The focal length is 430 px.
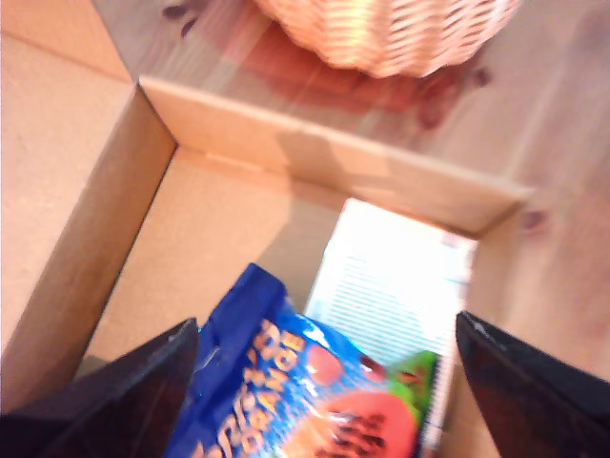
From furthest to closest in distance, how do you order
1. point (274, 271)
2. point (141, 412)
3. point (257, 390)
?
point (274, 271), point (257, 390), point (141, 412)

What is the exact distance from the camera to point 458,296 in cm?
24.7

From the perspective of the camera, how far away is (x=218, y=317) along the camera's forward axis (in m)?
0.20

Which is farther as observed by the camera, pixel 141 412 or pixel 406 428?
pixel 406 428

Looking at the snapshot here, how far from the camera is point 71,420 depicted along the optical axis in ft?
0.25

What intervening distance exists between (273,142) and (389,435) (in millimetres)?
152

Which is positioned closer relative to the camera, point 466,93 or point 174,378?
point 174,378

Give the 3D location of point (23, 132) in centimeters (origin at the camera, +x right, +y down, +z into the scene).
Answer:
(-13.1, -4.6, 19.7)

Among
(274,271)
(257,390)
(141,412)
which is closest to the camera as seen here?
(141,412)

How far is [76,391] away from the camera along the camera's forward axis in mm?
88

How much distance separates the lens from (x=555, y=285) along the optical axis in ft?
0.82

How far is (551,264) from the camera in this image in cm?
25.2

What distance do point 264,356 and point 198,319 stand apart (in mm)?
82

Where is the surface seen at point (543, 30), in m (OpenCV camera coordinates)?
(0.159, -0.140, 0.297)

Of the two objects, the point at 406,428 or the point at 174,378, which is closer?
the point at 174,378

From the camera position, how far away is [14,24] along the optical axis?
19.6 centimetres

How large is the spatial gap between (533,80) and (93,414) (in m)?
0.31

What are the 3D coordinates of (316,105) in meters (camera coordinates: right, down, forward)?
(0.003, -0.084, 0.283)

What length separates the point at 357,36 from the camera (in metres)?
0.23

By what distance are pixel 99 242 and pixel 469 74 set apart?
0.25 m

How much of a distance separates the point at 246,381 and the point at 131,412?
88 millimetres

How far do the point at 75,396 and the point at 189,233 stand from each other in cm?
17.8

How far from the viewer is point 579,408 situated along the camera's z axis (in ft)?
0.26
